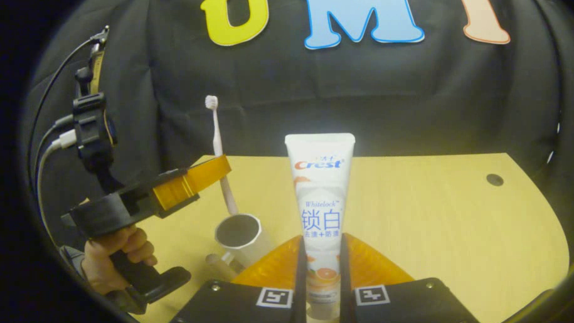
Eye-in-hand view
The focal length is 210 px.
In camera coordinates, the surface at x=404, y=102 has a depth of 48.2 cm.
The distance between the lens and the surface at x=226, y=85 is 68.8 cm.
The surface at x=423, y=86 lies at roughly 43.1 cm from the camera.
